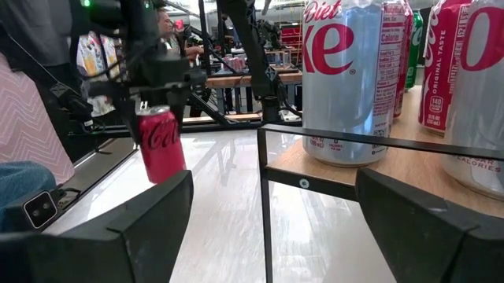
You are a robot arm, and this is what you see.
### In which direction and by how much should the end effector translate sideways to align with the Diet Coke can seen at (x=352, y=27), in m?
0.048 right

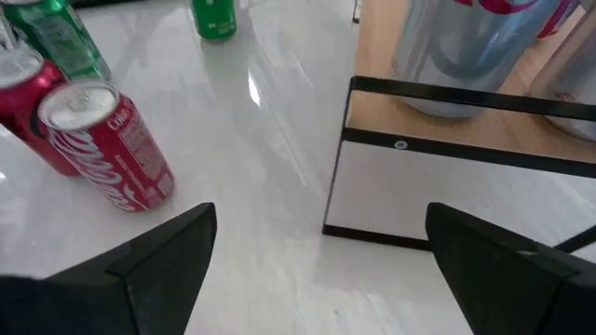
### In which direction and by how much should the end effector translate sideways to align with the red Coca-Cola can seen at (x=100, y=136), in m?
0.157 left

